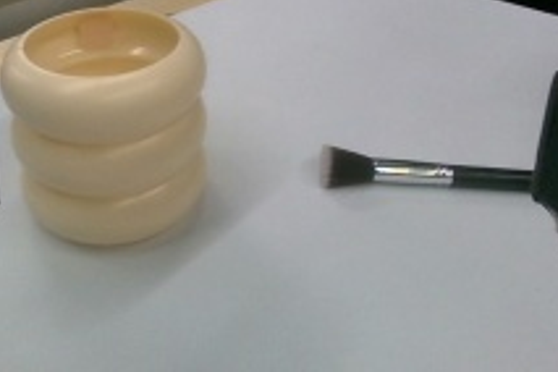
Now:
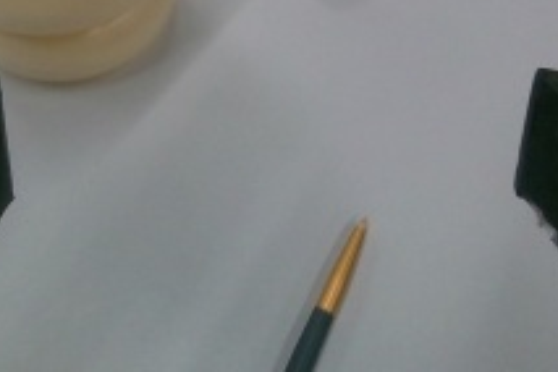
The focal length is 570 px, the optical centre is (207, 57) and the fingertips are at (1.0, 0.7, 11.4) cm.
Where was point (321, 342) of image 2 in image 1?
out of view
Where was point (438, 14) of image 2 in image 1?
[447, 223]
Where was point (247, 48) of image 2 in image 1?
[266, 235]
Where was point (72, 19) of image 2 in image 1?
[111, 184]
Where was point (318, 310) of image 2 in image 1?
out of view
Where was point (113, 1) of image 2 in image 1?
[148, 172]
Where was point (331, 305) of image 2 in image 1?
out of view
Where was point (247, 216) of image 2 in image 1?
out of view
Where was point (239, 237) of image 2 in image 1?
out of view
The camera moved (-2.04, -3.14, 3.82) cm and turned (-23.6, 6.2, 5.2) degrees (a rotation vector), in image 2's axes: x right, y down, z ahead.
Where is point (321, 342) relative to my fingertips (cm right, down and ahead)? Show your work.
Same point in image 1: out of view, so can't triangulate
Depth by eye ≈ 19.1 cm
Right of the camera = (x − centre x) × depth ÷ focal length = (321 − 207) × 19.1 ÷ 570 = 3.8 cm
Down from the camera = (y − centre y) × depth ÷ focal length = (342 − 57) × 19.1 ÷ 570 = 9.6 cm
Offset = (right, down, depth) − fingertips = (3.8, 9.6, 19.1) − (1.0, 0.7, 11.4) = (2.8, 8.9, 7.7) cm
Between the fingers? no
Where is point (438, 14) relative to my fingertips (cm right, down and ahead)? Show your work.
Same point in image 1: (447, 223)
Lens distortion: small
Corrected for the turn = (447, 223) rotated by (23.6, -6.2, -5.2) degrees = (375, -37)
Disparity in x = 375 − 438 = -63 px
Pixels from centre = 375 − 207 = 168 px
Depth = (focal length × move right − pixels from centre × move ahead) ÷ disparity = (570 × (-2.04) − 168 × 3.82) ÷ (-63) = (-1162.8 − 641.76) ÷ (-63) = -1804.56 ÷ (-63) = 28.6 cm
Right of the camera = (x − centre x) × depth ÷ focal length = (438 − 207) × 28.6 ÷ 570 = 11.6 cm
Down from the camera = (y − centre y) × depth ÷ focal length = (14 − 57) × 28.6 ÷ 570 = -2.2 cm
Offset = (right, down, depth) − fingertips = (11.6, -2.2, 28.6) − (1.0, 0.7, 11.4) = (10.6, -2.9, 17.2) cm
Between the fingers? no
